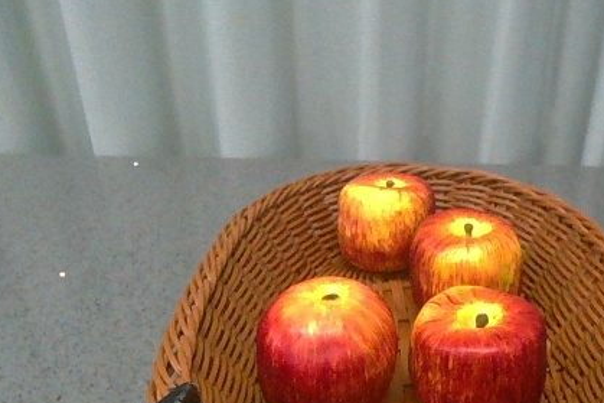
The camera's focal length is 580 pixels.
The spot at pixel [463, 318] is 72 millimeters above the tabletop.
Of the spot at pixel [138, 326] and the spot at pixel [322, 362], the spot at pixel [138, 326] is lower.
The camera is 222 millimeters above the tabletop.
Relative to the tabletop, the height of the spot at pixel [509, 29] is 145 millimeters.
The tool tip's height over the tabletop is 153 millimeters.
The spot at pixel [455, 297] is 72 millimeters above the tabletop.
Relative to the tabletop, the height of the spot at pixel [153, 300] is 0 millimeters.
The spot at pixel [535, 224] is 52 millimeters above the tabletop.
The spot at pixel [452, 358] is 64 millimeters above the tabletop.
